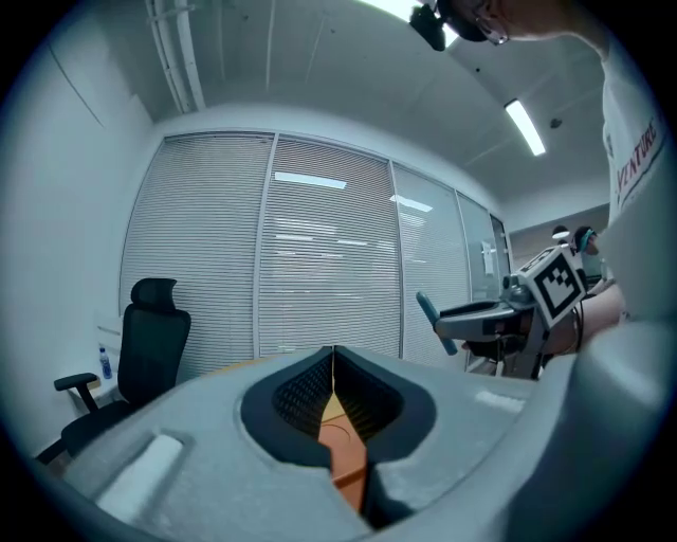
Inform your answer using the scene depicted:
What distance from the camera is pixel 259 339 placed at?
0.891 meters

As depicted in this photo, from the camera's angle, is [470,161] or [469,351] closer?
[469,351]

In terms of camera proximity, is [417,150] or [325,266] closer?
[325,266]

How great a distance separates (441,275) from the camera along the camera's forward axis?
4.764ft

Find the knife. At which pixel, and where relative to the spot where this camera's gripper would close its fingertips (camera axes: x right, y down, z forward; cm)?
[433,319], offset (12.6, 1.6, 8.9)

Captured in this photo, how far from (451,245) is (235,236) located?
2.045m

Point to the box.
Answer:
(349, 467)

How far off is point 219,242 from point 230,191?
0.386 meters

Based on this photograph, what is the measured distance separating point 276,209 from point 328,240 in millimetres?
423

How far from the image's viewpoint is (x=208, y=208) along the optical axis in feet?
2.882

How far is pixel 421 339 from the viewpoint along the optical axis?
128.3 cm

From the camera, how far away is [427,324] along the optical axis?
4.340 ft

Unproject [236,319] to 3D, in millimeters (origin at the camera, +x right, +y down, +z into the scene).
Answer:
(-625, 308, 871)

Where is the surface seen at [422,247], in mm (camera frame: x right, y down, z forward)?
(807, -213, 1404)

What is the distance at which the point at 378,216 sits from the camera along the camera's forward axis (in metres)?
1.277

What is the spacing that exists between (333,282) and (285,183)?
31.56 inches

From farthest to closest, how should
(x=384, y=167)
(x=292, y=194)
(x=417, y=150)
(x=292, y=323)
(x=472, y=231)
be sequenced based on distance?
1. (x=472, y=231)
2. (x=417, y=150)
3. (x=384, y=167)
4. (x=292, y=194)
5. (x=292, y=323)

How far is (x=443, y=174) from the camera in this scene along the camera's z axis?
1.750 meters

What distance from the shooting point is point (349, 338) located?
1.078 meters
